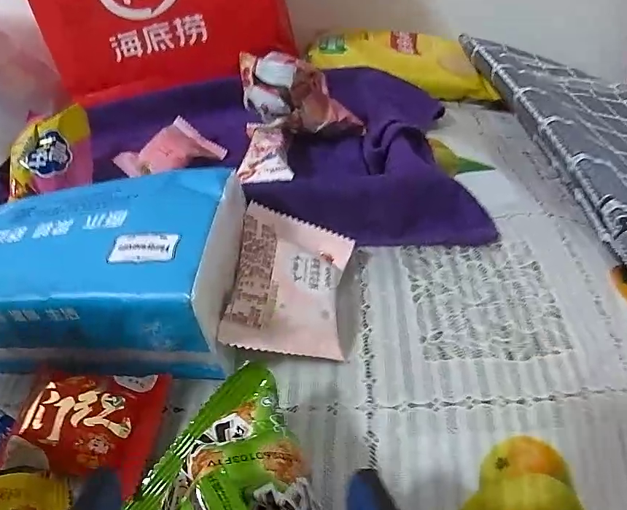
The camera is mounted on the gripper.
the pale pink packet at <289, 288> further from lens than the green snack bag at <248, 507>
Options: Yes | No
Yes
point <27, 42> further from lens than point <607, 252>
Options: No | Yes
Yes
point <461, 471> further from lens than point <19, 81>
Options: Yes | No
No
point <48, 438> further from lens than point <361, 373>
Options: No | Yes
No
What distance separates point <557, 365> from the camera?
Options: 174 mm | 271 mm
174 mm
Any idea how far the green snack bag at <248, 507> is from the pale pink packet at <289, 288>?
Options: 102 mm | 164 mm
102 mm
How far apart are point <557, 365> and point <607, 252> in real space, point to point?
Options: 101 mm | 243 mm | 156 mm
101 mm
